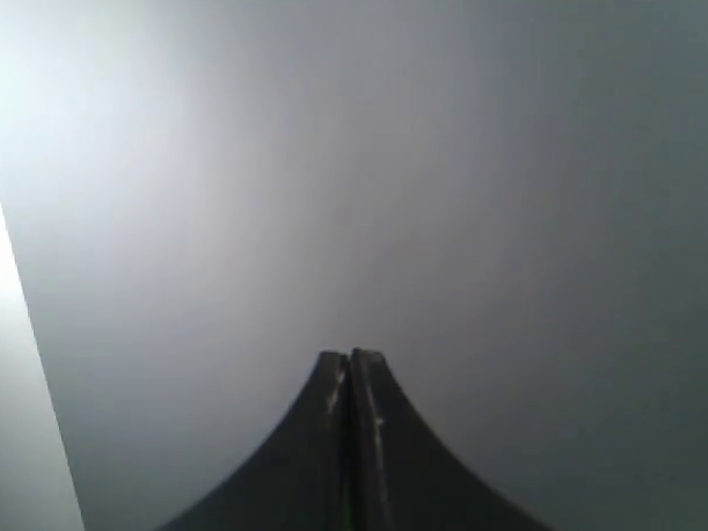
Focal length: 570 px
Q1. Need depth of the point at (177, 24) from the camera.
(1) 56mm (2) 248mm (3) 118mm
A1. (2)

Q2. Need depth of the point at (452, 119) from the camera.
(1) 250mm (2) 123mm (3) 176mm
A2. (1)

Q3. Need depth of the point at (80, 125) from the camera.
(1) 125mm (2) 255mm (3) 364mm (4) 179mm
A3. (2)

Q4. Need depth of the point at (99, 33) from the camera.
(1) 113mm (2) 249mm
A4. (2)

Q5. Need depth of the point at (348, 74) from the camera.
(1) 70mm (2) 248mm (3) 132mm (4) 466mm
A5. (2)

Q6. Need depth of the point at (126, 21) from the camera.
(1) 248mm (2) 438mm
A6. (1)

